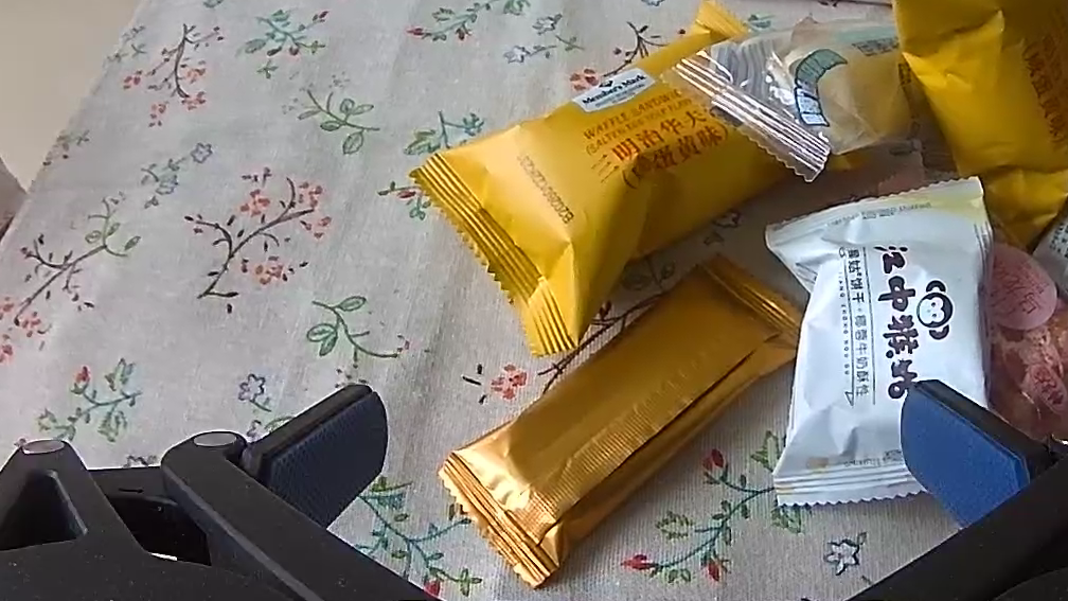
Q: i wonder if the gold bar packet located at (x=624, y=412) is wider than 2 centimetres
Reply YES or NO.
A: YES.
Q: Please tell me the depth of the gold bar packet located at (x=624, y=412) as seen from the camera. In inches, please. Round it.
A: Looks like 8 inches.
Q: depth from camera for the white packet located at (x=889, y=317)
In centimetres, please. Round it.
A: Maybe 19 centimetres.
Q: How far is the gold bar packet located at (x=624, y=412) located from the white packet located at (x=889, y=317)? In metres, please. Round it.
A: Around 0.07 metres.
